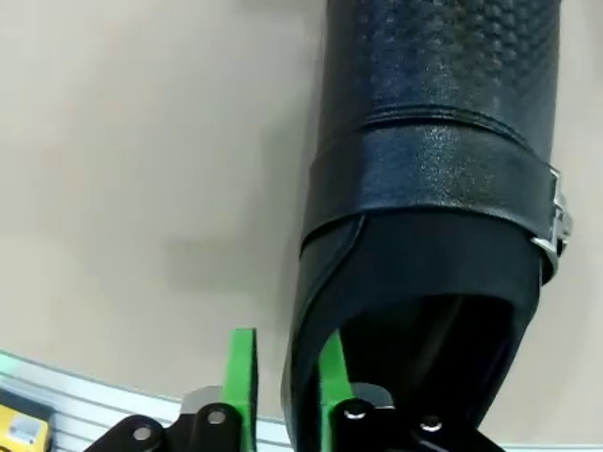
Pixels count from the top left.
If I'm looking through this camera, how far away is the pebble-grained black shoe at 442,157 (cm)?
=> 11.0 cm
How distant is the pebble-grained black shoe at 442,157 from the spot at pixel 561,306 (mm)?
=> 164 mm
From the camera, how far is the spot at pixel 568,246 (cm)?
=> 21.2 cm
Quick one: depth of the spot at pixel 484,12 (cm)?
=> 11.7 cm
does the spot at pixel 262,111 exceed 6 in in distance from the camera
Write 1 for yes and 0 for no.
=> 1
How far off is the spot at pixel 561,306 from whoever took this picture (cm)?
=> 22.6 cm
